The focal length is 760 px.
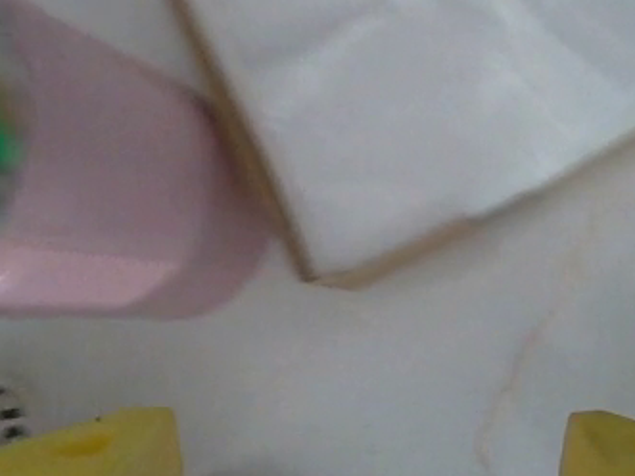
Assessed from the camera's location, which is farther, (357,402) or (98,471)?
(357,402)

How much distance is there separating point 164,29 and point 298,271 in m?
0.166

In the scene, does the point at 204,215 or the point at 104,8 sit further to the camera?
the point at 104,8

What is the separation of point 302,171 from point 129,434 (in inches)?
7.96

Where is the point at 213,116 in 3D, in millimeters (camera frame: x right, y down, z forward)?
(-41, -49, 304)

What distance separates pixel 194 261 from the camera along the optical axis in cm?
29.1

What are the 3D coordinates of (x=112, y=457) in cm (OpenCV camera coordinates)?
(-2.1, 2.2, 8.0)

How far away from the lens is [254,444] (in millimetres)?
330

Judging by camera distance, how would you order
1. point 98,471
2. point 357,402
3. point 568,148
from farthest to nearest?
point 357,402 > point 568,148 > point 98,471

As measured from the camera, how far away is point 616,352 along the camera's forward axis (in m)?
0.280

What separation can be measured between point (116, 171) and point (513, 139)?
0.133m

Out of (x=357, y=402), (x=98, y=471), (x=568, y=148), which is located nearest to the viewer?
(x=98, y=471)

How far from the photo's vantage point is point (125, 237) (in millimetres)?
245

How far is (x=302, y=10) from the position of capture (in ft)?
0.956

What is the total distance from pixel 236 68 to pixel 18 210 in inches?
4.85

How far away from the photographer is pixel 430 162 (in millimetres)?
266

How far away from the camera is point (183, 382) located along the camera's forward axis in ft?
1.133

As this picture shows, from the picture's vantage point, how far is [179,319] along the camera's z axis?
348 millimetres

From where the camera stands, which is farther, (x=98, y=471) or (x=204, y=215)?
(x=204, y=215)

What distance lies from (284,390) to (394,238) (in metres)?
0.098

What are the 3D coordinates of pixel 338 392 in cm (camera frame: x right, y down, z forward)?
(0.9, 6.4, 31.9)

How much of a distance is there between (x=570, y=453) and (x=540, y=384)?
206mm

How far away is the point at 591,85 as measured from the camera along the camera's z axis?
0.813ft
